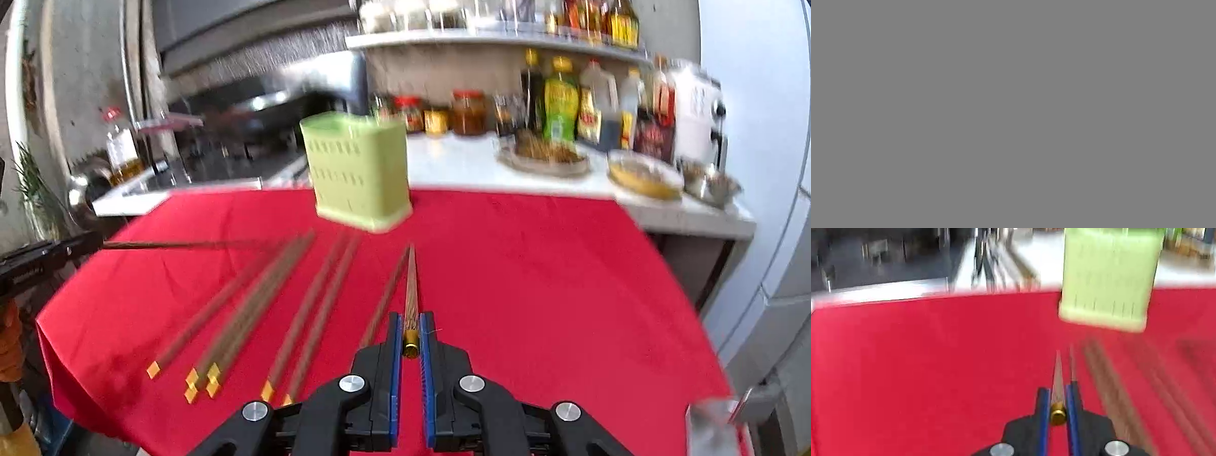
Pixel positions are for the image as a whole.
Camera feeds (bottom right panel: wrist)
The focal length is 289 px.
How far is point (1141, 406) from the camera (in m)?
0.302
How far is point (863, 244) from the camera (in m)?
0.573
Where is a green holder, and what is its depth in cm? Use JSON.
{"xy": [1109, 277], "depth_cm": 40.4}
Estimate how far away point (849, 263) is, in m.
0.603
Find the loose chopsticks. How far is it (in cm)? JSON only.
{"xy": [1116, 399], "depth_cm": 30.7}
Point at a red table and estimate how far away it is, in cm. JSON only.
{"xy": [891, 385], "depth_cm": 30.2}
